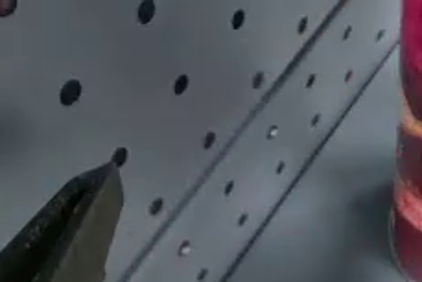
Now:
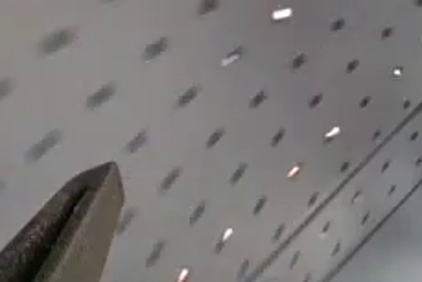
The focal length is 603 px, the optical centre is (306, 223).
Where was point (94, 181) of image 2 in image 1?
on the gripper
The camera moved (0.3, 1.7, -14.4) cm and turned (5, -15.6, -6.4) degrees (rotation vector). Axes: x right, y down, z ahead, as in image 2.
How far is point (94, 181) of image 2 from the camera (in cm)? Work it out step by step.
Match in image 1: it moves with the camera, so can't triangulate
Depth ≈ 11.6 cm
